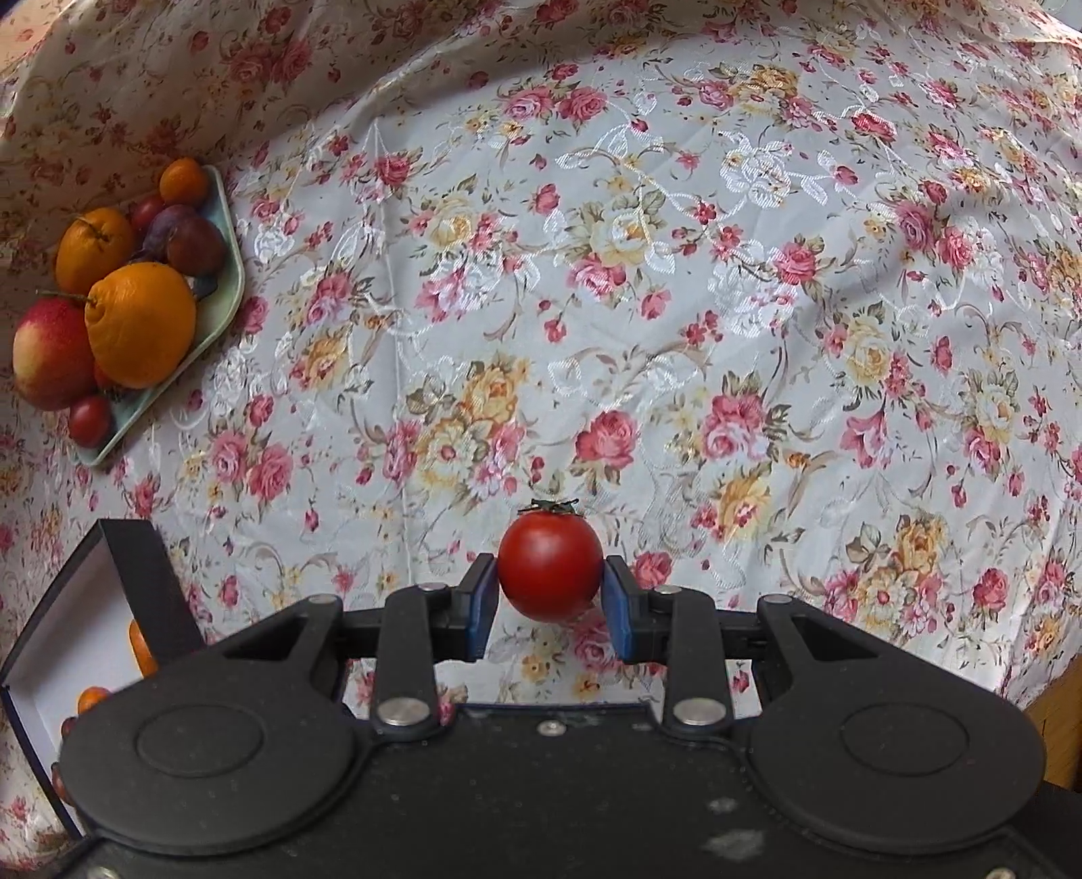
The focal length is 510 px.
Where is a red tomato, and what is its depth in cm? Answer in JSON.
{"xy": [550, 560], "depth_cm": 13.0}
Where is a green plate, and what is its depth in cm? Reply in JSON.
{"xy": [216, 312], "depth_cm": 22.5}
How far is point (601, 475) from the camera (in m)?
0.192
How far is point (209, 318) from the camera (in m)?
0.225
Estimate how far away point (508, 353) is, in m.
0.203
